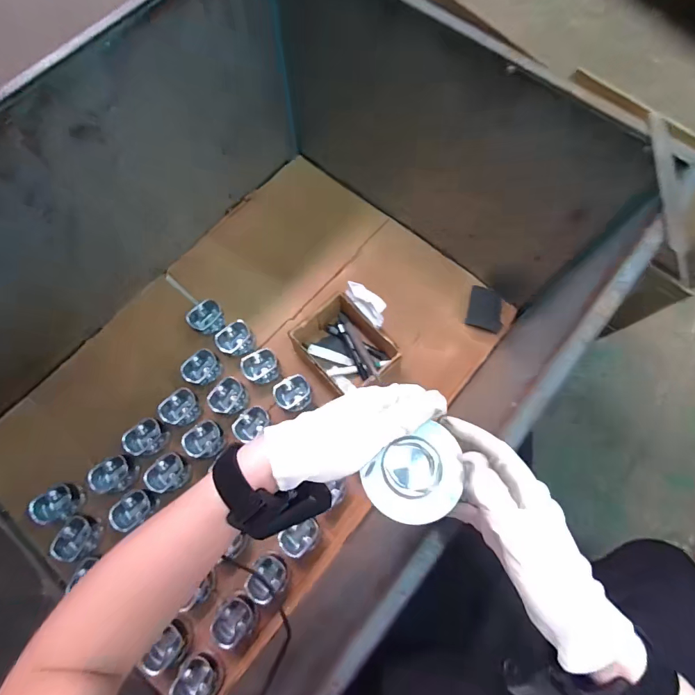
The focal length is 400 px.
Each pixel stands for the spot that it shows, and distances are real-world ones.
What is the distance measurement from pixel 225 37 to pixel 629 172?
0.712 meters

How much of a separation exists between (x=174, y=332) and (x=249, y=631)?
0.612 m

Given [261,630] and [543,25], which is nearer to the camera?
[261,630]

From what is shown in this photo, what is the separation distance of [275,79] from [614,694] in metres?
1.079

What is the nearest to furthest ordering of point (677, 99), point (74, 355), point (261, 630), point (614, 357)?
point (261, 630)
point (74, 355)
point (614, 357)
point (677, 99)

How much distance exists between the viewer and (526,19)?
1.629 meters

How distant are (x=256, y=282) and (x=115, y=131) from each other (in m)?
0.406

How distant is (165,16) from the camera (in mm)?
622

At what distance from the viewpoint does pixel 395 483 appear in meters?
0.282

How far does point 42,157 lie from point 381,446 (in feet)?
2.227

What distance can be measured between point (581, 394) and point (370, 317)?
701 millimetres

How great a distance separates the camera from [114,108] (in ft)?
2.103

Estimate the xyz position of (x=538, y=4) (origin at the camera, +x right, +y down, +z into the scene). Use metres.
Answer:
(0.759, -1.365, 1.582)

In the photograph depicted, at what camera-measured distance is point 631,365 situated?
1093mm

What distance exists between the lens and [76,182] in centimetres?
65.6

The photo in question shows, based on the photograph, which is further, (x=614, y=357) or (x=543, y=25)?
(x=543, y=25)

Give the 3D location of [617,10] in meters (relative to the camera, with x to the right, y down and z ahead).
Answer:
(0.997, -1.243, 1.468)

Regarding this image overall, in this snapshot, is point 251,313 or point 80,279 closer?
point 80,279

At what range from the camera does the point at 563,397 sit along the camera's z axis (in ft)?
3.715

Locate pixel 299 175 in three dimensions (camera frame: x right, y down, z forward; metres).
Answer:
(-0.123, -0.444, 1.023)

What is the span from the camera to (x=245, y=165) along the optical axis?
98.0 centimetres

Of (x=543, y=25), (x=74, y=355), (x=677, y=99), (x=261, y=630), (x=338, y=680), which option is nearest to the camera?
(x=338, y=680)

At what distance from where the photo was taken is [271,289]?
977mm
